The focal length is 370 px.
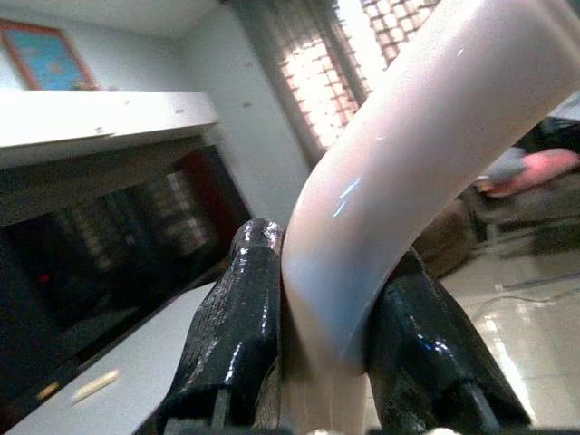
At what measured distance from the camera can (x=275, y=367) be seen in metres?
0.06

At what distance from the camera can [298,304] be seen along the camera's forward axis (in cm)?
6.8

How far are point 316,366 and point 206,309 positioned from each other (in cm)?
2.5

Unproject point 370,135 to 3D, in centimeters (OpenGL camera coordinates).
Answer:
(1.3, 1.3, -6.2)

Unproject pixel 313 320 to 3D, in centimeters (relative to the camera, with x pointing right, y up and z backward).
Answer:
(0.4, -2.0, -6.8)

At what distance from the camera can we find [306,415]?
2.99 inches

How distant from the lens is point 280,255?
0.243 ft

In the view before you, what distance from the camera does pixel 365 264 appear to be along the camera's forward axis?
6.4 cm

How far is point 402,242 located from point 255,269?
0.088 ft

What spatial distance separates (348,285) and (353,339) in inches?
0.45

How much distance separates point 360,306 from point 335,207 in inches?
0.73

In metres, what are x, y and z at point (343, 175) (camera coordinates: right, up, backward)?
(0.009, 0.007, -0.064)

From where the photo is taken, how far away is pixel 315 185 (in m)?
0.07

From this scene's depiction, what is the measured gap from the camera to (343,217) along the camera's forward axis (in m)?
0.06

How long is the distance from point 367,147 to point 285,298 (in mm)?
32

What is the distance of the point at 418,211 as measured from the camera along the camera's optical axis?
0.209 feet

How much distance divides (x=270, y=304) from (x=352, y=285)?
1.5 centimetres

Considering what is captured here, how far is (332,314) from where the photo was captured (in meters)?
0.07
